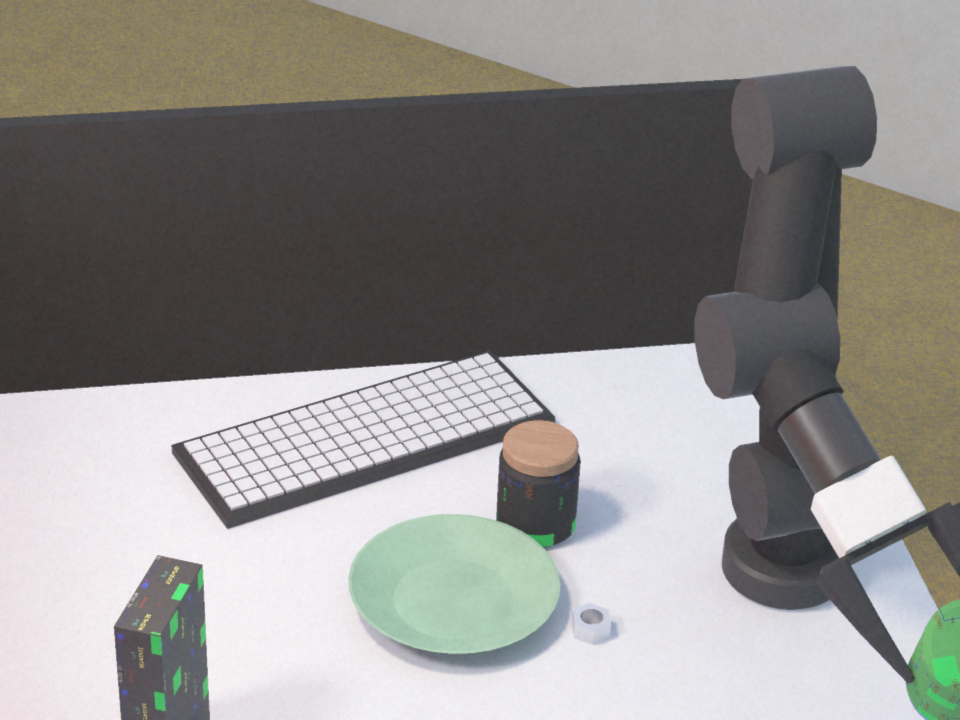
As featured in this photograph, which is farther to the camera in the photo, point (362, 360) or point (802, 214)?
point (362, 360)

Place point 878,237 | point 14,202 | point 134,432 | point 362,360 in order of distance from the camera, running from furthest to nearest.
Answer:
point 878,237
point 362,360
point 14,202
point 134,432

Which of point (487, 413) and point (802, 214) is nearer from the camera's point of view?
point (802, 214)

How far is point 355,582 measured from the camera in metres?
1.970

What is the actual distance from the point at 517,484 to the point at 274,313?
22.65 inches

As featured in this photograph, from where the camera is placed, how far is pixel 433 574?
2011mm

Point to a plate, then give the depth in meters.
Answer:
(454,583), 2.002 meters

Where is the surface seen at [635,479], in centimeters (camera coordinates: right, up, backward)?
(15.1, -11.6, -214.3)

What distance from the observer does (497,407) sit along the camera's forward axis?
2203 mm

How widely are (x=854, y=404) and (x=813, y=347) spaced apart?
2013mm

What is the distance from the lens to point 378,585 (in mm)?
1986

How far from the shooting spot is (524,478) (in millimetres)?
2006

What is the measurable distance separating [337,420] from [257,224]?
0.339 metres

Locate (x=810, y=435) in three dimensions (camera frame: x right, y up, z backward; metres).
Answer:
(0.266, -0.061, -1.774)

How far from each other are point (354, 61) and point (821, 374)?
10.063 ft

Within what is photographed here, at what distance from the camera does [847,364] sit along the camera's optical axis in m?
3.875

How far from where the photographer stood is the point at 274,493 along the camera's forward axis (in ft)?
6.817

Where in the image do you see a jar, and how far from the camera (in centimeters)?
(539, 481), 200.3 centimeters

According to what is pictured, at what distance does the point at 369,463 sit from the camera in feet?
6.958
